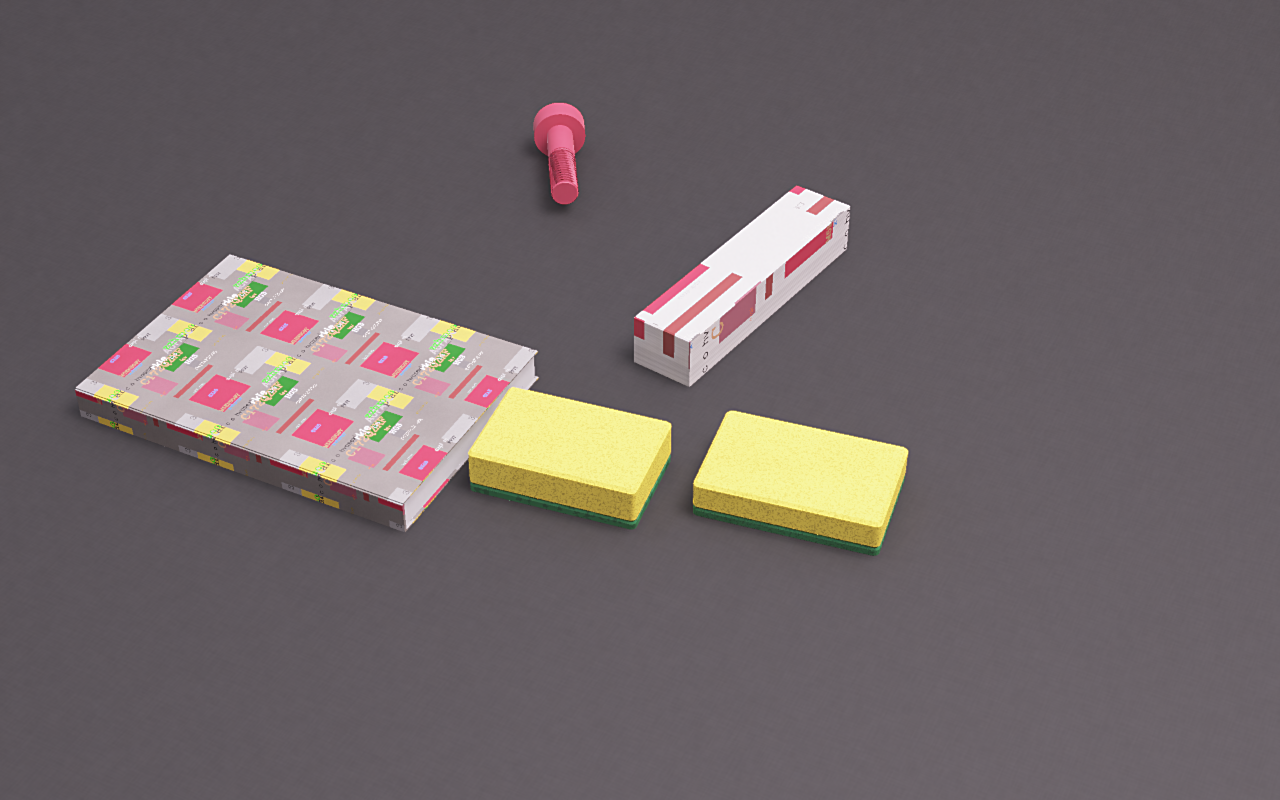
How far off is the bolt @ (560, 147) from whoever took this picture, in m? The camera is 1.42 m from the bolt @ (560, 147).
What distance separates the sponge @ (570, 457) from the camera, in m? 1.15 m or so.
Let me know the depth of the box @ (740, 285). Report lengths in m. 1.27 m.
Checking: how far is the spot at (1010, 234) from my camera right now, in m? I'd estimate 1.39 m.
